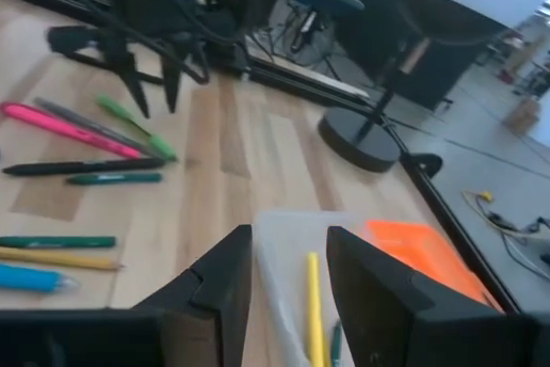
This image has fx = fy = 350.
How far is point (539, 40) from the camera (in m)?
4.79
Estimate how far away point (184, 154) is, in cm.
41.0
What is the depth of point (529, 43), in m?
4.89
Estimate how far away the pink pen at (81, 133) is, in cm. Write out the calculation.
Actual size ≈ 14.4 cm
Edges: (0, 104), (140, 155)
Apparent size = sqrt((140 - 0)^2 + (155 - 104)^2) = 149 px
Distance from the camera = focal length * actual size / apparent size = 350 * 14.4 / 149 = 33.8 cm
